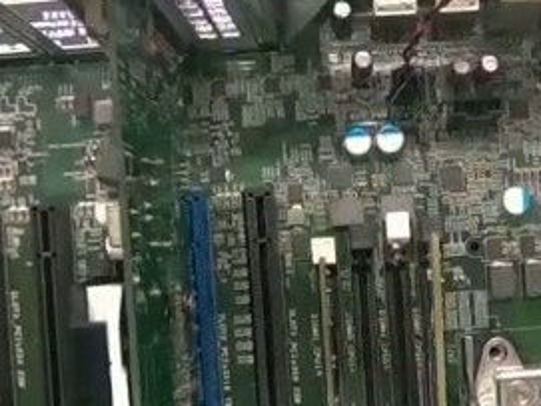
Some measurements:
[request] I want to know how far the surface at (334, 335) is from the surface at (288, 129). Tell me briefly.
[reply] Roughly 6.3 cm.
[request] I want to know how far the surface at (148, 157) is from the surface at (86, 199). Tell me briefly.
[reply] Roughly 6.3 cm.
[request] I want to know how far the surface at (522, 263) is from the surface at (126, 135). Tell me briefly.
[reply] Roughly 12.1 cm.
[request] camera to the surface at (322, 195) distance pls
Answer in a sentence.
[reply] That's 23.8 cm.
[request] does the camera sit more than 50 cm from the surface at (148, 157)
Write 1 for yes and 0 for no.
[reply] 0
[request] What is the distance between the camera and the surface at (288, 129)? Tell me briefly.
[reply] About 24.1 cm from the camera.
